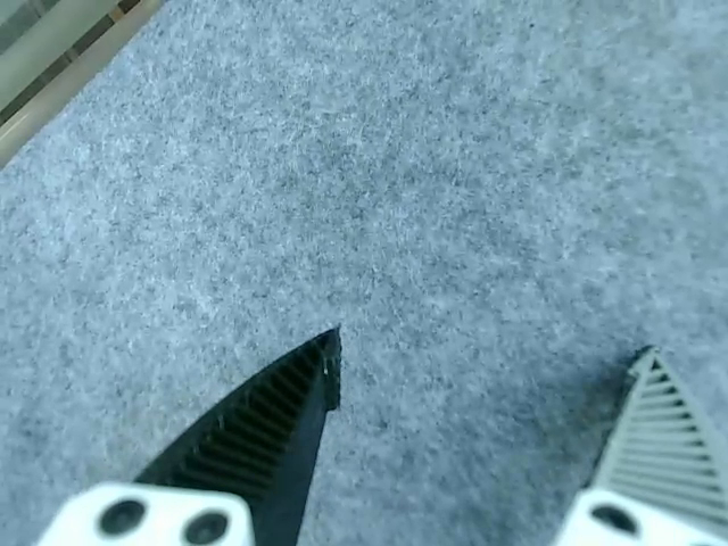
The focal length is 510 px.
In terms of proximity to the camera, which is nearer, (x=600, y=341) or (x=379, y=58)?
(x=600, y=341)

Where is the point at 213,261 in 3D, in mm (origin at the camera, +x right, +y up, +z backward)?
(-44, 4, -151)

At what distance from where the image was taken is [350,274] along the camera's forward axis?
0.453 ft

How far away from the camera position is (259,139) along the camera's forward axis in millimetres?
154

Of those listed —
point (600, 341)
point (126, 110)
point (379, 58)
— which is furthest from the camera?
point (126, 110)

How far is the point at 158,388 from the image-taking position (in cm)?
14.8

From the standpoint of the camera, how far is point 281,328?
0.462ft

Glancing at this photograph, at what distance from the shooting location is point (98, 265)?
0.532 ft

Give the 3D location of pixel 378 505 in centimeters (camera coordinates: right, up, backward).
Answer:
(0.4, -5.6, -12.5)

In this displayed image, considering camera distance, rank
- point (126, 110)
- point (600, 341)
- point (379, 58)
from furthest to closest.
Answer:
point (126, 110) → point (379, 58) → point (600, 341)

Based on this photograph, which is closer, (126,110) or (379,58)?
(379,58)

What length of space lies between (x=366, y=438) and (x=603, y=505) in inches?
2.57

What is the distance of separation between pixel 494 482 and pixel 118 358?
0.364 ft

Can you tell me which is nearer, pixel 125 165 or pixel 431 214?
pixel 431 214

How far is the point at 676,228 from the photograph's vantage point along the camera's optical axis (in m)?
0.118

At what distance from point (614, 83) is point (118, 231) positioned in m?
0.147

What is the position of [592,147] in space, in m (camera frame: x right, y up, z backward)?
(0.056, 0.031, -0.127)

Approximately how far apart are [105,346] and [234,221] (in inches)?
2.16

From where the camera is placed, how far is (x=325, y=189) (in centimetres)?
14.5

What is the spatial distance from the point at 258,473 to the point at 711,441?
0.078 metres

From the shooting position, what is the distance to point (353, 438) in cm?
13.0

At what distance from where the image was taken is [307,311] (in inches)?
5.50

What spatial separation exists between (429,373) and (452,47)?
89 mm
